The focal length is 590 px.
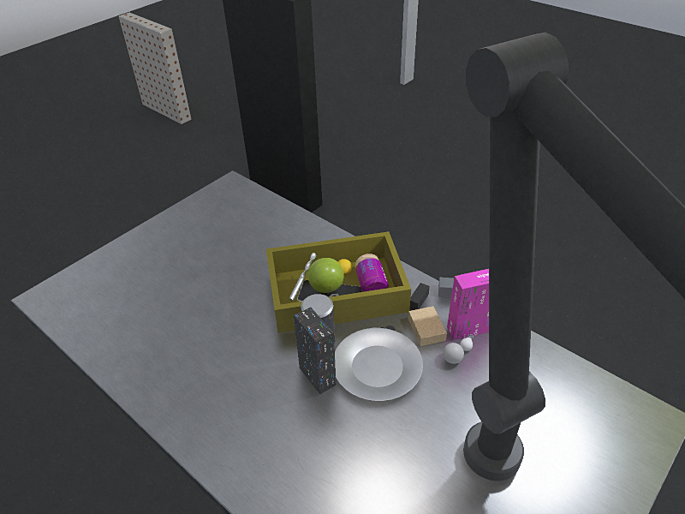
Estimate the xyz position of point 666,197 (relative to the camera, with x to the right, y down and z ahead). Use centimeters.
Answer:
(33.0, -6.1, 60.1)

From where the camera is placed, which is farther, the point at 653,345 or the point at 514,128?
the point at 653,345

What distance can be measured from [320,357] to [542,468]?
1.460 ft

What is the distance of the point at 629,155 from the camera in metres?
0.621

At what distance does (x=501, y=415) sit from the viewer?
0.910 metres

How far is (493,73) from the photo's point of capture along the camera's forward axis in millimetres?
662

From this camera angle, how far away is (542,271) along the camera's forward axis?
2.734m

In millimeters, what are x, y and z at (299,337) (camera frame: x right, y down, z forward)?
(-84, 155, 1144)

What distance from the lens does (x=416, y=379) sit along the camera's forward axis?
1187 millimetres

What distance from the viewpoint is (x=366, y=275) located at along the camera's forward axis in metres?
1.344

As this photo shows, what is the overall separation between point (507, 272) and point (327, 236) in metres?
0.788

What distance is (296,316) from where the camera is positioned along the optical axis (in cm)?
111.7

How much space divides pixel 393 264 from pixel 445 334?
0.212 m

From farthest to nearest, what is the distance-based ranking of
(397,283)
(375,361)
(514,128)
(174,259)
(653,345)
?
(653,345), (174,259), (397,283), (375,361), (514,128)

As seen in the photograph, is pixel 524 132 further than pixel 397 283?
No

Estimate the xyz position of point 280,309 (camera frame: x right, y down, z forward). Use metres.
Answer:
(-0.132, 0.112, 1.255)

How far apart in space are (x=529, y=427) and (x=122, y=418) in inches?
63.98

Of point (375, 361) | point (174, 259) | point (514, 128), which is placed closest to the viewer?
point (514, 128)

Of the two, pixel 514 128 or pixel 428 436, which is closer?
pixel 514 128

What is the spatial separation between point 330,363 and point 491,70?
2.169 ft

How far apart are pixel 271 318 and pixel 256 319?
0.035 metres

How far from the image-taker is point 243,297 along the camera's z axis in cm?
138.5

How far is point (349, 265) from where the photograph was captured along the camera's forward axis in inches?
55.42
